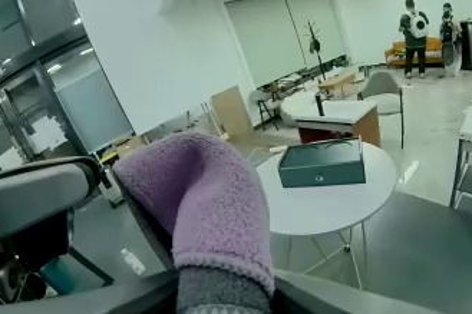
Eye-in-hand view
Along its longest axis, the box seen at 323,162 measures 24.2 cm.
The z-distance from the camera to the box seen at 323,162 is 58.3 cm.
